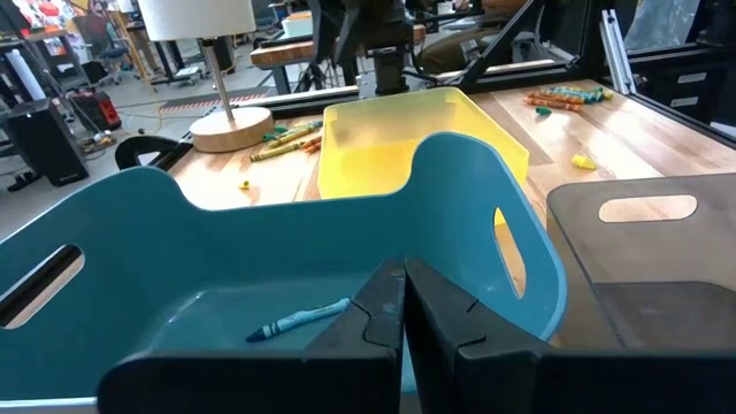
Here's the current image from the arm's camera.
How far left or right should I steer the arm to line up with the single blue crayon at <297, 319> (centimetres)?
Should be 6.6 centimetres left.
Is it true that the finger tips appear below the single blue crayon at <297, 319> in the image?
No.
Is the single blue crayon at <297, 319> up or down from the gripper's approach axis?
The gripper should go down.
